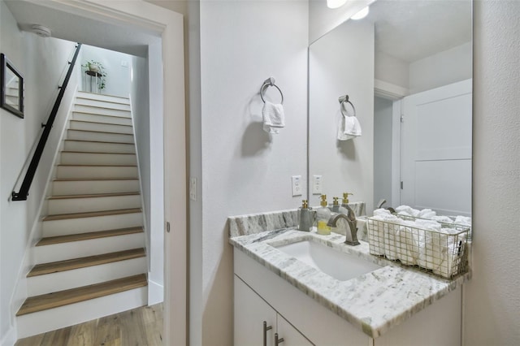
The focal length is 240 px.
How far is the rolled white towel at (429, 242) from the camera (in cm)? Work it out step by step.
Edge pixels: (427, 221), (428, 269)
Actual size ≈ 15.7 cm
Size in pixels = √((428 − 427)² + (269 − 221)²) = 48 px
Depth = focal length × actual size / size in pixels = 240 × 15.7 / 48 = 78.5 cm
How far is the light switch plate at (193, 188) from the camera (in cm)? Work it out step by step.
Edge pixels: (193, 177), (193, 200)
Actual size ≈ 12.1 cm
Size in pixels = 200 − 177 = 23 px
Depth = focal length × actual size / size in pixels = 240 × 12.1 / 23 = 126.3 cm
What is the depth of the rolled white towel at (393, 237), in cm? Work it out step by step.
Edge pixels: (391, 219), (392, 260)
Actual size ≈ 14.9 cm
Size in pixels = √((392 − 391)² + (260 − 219)²) = 41 px
Depth = focal length × actual size / size in pixels = 240 × 14.9 / 41 = 87.2 cm
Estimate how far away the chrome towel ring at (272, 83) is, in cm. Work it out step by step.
Edge pixels: (266, 78), (283, 104)
Actual size ≈ 16.0 cm
Size in pixels = √((283 − 266)² + (104 − 78)²) = 31 px
Depth = focal length × actual size / size in pixels = 240 × 16.0 / 31 = 123.9 cm
